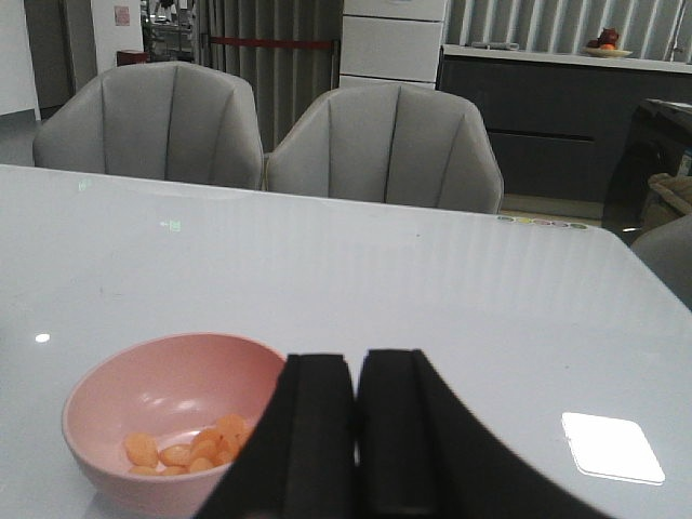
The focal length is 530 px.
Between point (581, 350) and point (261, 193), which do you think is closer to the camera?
point (581, 350)

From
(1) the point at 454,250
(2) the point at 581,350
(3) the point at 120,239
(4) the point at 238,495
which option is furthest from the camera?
(1) the point at 454,250

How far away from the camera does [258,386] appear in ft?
1.25

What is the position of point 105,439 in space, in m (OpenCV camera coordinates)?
(-0.147, 0.119, 0.334)

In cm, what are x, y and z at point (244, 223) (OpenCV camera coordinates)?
(-14.2, -3.5, 77.2)

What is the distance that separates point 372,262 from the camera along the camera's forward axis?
67.4 cm

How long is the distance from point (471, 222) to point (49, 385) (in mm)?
628

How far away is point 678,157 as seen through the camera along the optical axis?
1695mm

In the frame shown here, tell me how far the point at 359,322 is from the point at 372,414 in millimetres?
442

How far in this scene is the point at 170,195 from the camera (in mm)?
868

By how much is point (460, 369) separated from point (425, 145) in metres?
0.75

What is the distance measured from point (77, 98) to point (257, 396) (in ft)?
3.36

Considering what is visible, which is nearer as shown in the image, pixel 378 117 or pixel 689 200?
pixel 378 117

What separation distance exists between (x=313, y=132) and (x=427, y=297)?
64.6 cm

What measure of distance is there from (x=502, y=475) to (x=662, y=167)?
2008 millimetres

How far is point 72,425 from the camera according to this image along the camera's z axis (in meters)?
0.30

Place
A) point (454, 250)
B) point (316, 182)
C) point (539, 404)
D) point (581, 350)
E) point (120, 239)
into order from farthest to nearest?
1. point (316, 182)
2. point (454, 250)
3. point (120, 239)
4. point (581, 350)
5. point (539, 404)

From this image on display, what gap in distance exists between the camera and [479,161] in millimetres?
1060

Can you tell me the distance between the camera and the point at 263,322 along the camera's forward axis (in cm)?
52.0

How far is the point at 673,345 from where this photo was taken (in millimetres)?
542

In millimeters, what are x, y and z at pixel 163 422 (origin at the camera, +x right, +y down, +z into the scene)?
(-122, 120, 367)

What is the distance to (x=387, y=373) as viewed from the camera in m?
0.11
